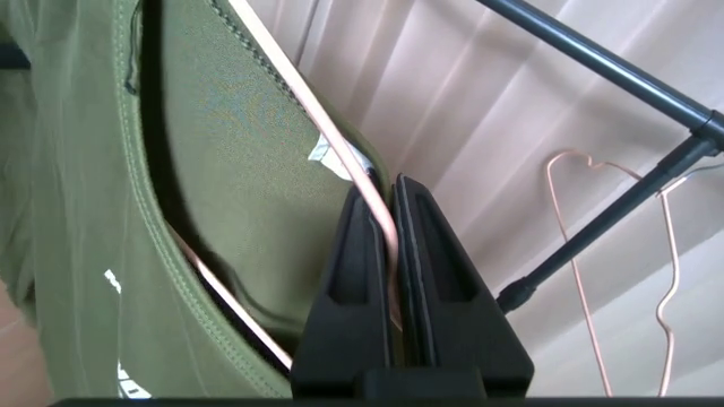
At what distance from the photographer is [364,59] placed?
2.171 ft

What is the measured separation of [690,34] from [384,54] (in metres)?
0.43

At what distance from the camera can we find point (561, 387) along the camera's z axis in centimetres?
91.6

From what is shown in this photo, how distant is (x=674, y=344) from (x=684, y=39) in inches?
23.17

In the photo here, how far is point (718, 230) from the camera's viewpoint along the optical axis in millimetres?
578

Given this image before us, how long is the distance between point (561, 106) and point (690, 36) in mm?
164

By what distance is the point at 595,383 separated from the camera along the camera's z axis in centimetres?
86.1

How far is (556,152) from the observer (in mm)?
601

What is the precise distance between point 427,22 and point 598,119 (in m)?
0.31

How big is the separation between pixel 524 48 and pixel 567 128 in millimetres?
145

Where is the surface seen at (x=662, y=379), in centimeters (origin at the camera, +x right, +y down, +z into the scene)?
(64.6, 37.7, 76.9)

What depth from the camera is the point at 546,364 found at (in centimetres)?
88.7

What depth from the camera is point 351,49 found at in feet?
2.14

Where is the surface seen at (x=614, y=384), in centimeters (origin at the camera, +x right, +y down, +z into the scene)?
(58.7, 41.9, 83.0)

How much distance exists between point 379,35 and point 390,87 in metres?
0.09

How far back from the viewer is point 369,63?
667 millimetres

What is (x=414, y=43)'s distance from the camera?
620 mm

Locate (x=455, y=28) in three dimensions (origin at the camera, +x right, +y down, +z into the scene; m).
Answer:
(0.150, -0.278, 0.573)
